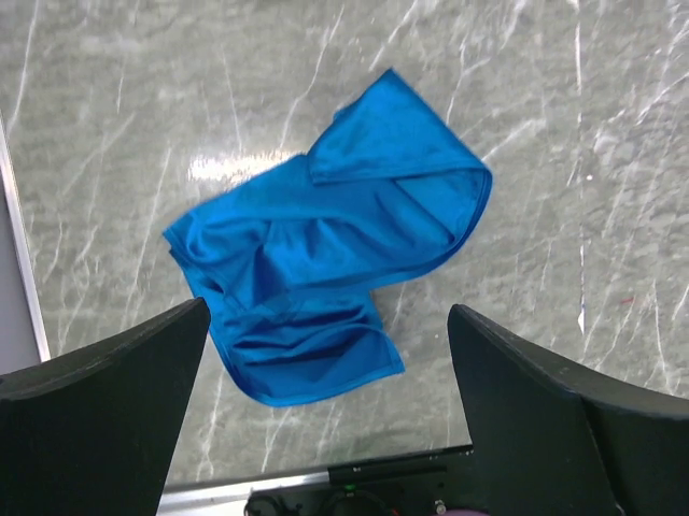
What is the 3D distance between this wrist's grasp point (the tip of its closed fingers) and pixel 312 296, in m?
0.210

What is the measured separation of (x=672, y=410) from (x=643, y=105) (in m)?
0.441

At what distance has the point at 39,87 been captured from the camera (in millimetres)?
346

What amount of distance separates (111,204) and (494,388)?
0.361 meters

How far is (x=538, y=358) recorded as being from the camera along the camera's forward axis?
9.4 cm

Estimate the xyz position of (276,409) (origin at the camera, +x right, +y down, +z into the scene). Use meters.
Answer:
(-0.064, 0.142, 0.401)

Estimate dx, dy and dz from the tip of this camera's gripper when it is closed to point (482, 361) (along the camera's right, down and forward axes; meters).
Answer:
(0.043, 0.010, -0.036)

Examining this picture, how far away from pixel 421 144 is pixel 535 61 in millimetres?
135

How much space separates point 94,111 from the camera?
0.352 meters

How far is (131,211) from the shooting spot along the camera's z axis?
365mm

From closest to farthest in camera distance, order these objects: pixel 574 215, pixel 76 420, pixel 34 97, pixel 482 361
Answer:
pixel 76 420 → pixel 482 361 → pixel 34 97 → pixel 574 215

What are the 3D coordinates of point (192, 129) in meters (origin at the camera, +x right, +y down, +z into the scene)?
(-0.130, -0.113, 0.361)

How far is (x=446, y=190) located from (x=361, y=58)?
5.45 inches

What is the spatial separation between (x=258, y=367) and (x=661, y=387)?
41.3 centimetres

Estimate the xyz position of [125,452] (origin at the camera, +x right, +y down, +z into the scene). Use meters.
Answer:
(-0.050, 0.044, 0.095)

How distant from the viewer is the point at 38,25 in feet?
1.114

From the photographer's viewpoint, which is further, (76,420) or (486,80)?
(486,80)

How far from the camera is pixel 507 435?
0.096 metres

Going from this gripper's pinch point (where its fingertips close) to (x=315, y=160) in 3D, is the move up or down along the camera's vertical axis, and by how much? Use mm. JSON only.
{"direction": "up", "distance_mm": 103}

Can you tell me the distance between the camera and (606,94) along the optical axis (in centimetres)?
38.9

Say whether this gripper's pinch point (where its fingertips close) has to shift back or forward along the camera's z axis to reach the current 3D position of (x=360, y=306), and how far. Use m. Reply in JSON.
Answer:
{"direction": "forward", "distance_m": 0.220}

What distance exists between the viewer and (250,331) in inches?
14.40

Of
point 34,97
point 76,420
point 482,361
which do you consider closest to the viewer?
point 76,420

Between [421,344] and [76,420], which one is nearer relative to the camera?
[76,420]

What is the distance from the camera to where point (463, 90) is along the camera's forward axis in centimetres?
37.7

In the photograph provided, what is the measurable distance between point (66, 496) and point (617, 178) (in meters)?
0.467

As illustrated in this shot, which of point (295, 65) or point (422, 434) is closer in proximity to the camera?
point (295, 65)
